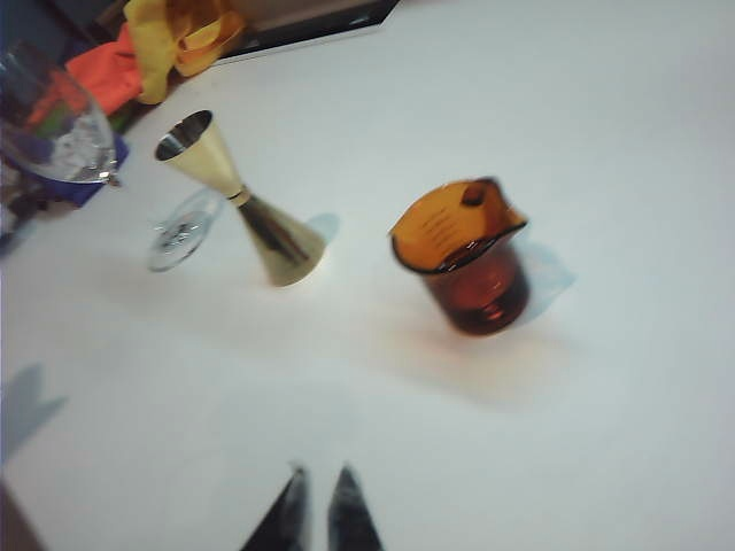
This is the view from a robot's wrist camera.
Input: What's the 3D distance the spot at pixel (364, 172) to the spot at pixel (59, 148)? (in cm) Use a full sentence.
Output: As the crow flies, the spot at pixel (364, 172) to the spot at pixel (59, 148) is 23.8 cm.
Input: Compute the depth of the spot at pixel (59, 148) in camera coordinates. (in cm) Use a full sentence.
Output: From the look of it, the spot at pixel (59, 148) is 40.6 cm from the camera.
Input: What's the range from the camera to the spot at pixel (324, 383)? (in cm) Use a full sentence.
Output: The distance from the camera to the spot at pixel (324, 383) is 31.0 cm.
